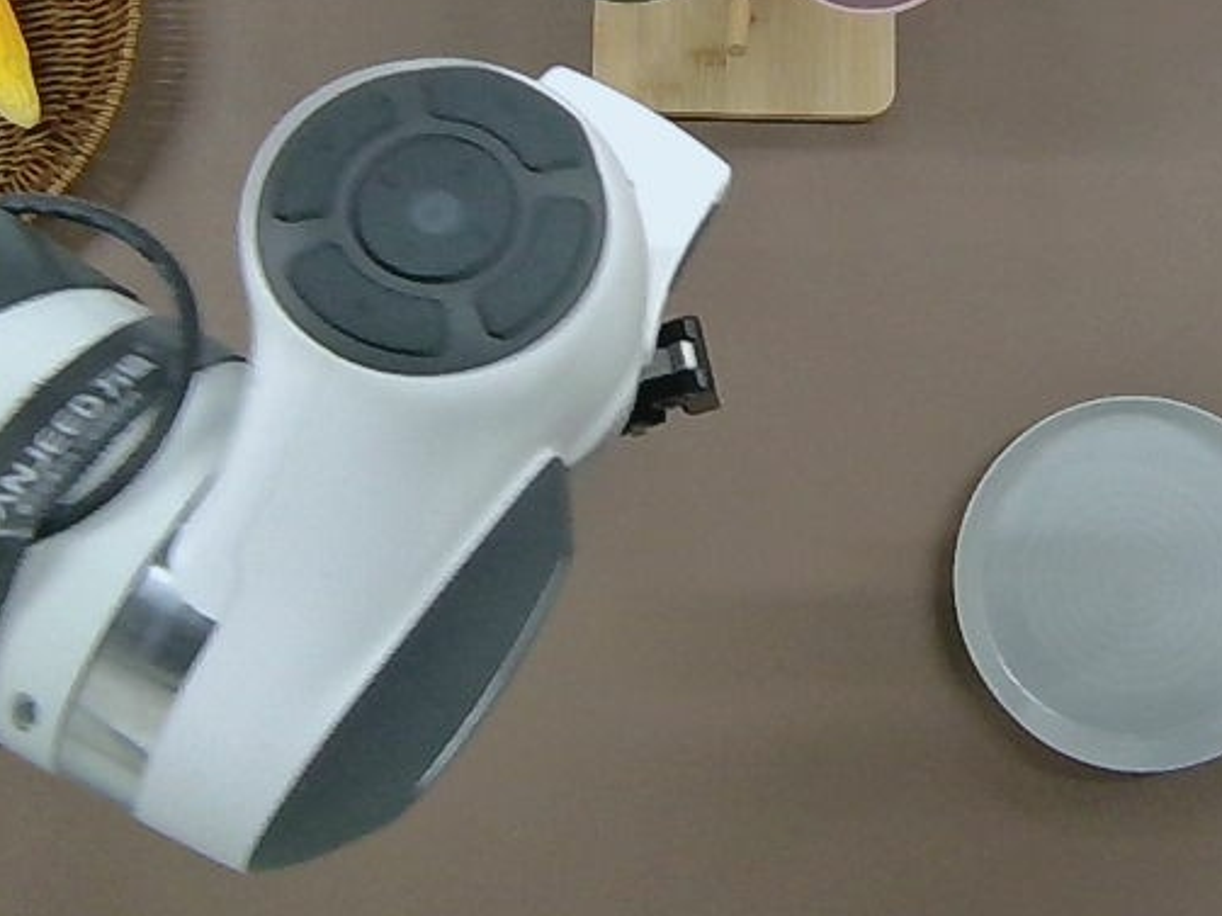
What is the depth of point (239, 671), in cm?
33.4
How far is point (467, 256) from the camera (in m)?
0.326
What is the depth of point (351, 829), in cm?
35.2
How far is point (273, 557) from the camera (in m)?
0.331
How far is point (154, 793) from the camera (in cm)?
34.4
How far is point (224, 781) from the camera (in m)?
0.338
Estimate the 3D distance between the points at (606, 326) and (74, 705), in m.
0.132
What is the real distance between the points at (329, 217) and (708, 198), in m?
0.183
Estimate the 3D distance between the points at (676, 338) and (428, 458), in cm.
24.8
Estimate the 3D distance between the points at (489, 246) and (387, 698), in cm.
9.6
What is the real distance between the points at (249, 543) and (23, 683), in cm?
5.8
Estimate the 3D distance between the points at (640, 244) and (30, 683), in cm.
15.3
